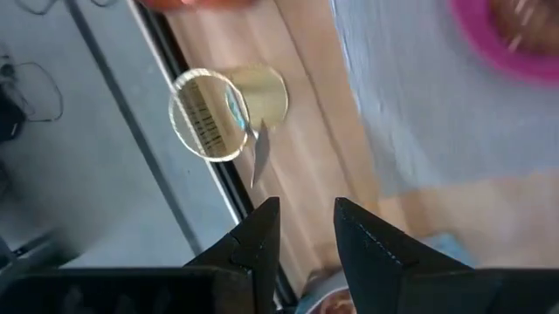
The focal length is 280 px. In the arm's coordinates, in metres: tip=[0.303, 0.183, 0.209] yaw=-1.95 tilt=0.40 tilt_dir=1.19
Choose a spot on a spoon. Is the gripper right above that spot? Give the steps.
Spoon: at (259, 153)
Spot straight below the gripper: (372, 112)
Offset right in the image ≈ -0.132 m
Offset up in the image ≈ -0.060 m
Image right, in the arm's axes = (cos(yaw), sin(yaw)) = (cos(-1.95), sin(-1.95)) = (-0.370, -0.929)
Image up, in the arm's axes = (-sin(yaw), cos(yaw)) = (0.929, -0.370)
Move = offset right × image right + offset up × image up = -0.132 × (-0.370, -0.929) + (-0.060) × (0.929, -0.370) = (-0.007, 0.145) m
New position = tip + move = (0.303, 0.183) + (-0.007, 0.145) = (0.296, 0.328) m
Length of the move = √((-0.007)² + 0.145²) = 0.145 m
Lined up (within 0.02 m)? 0.145 ≥ 0.02, so no
